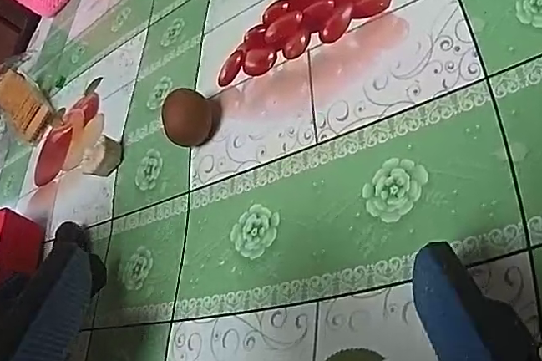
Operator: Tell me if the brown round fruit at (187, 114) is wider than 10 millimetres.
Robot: yes
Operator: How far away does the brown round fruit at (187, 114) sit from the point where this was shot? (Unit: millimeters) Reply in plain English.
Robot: About 223 millimetres from the camera.
